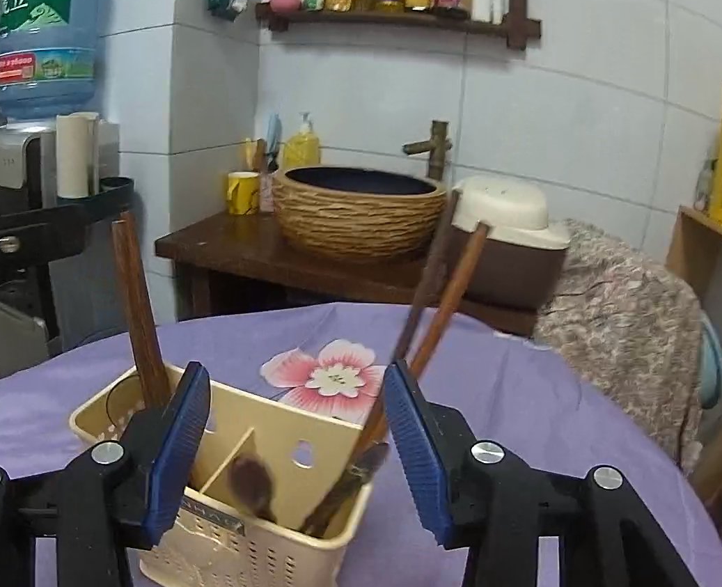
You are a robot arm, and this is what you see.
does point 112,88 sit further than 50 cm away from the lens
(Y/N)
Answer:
Y
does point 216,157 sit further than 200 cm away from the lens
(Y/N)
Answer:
N
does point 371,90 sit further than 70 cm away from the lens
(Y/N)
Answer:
Y
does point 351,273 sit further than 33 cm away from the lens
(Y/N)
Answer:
Y
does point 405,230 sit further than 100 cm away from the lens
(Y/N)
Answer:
N
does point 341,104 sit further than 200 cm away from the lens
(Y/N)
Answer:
N
